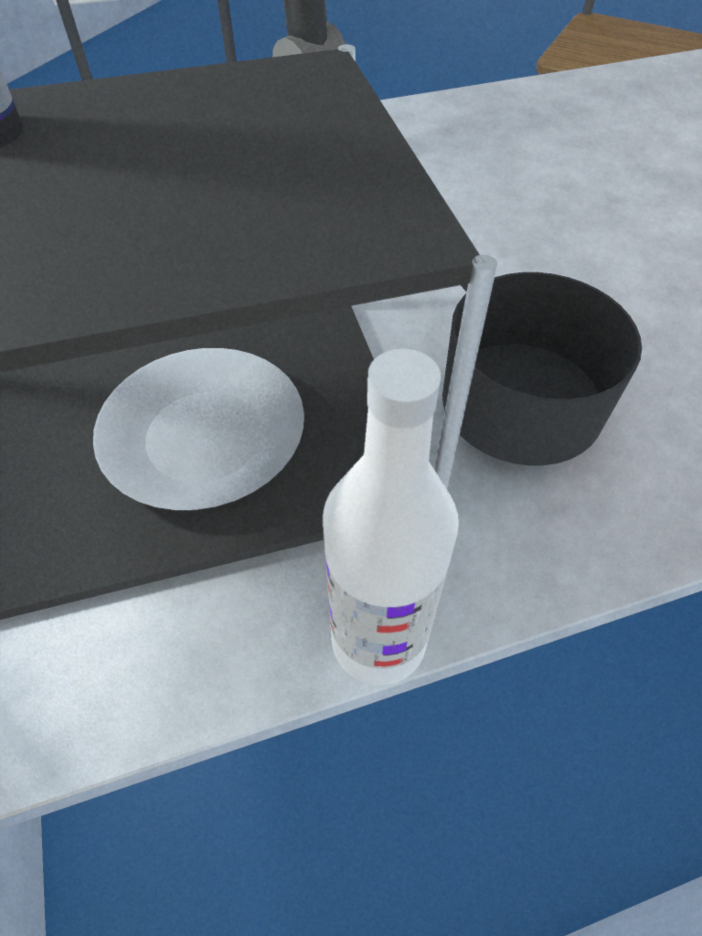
Query: For this photo, is the plate @ <198, 429> or the spot at <145, 79> closer to the camera?
Result: The spot at <145, 79>
Query: Check: the spot at <344, 387> nearer than 2m to camera? Write 1 for yes and 0 for no.
Result: 1
Query: What's the depth of the bottle @ <389, 528> in this frame?
Result: ~0.316m
Query: If you measured from the camera, would the spot at <218, 61> or the pot @ <545, 359> be closer?
Result: The pot @ <545, 359>
Query: Does the spot at <135, 60> or the spot at <403, 683> sit farther from the camera?
Result: The spot at <135, 60>
Query: Guess how far the spot at <309, 745> is from the lens.
Result: ~1.147m
Query: Estimate the distance that separates the pot @ <545, 359> and the bottle @ <389, 528>.
Result: ~0.437m
